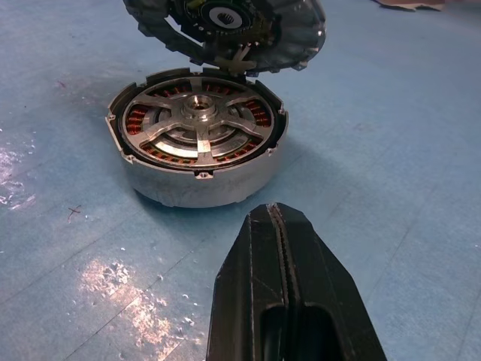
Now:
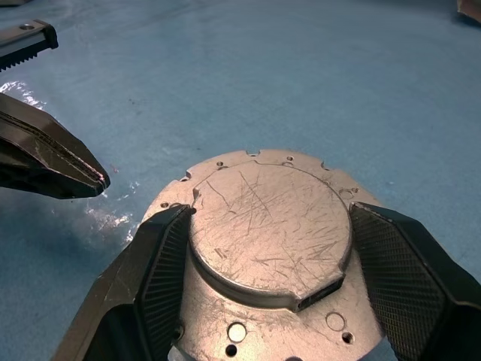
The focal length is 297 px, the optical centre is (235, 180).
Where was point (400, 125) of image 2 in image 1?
hidden
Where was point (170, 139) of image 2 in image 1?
[110, 66]
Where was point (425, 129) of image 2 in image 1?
[313, 63]
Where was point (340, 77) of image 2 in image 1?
hidden
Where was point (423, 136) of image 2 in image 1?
[310, 67]
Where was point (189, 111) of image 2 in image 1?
[124, 46]
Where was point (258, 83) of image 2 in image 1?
hidden
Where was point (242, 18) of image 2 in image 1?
out of view
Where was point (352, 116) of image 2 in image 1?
hidden
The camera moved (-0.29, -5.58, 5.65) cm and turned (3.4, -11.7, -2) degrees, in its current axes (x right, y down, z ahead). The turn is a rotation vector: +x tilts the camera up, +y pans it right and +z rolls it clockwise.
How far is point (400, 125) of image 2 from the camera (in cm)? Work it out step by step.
Same point in image 1: hidden, so can't triangulate
Estimated depth ≈ 21.8 cm
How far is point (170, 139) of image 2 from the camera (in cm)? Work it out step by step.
Same point in image 1: (110, 66)
Lens distortion: small
Without the rotation = (110, 66) rotated by (-3.4, 11.7, 2) degrees = (182, 89)
Disparity in y = 89 − 139 = -50 px
Pixels from centre = 89 − 180 = -91 px
Depth = (focal length × move down − pixels from centre × move ahead) ÷ disparity = (297 × (-5.58) − (-91) × 5.65) ÷ (-50) = (-1657.26 − (-514.15)) ÷ (-50) = -1143.11 ÷ (-50) = 22.9 cm
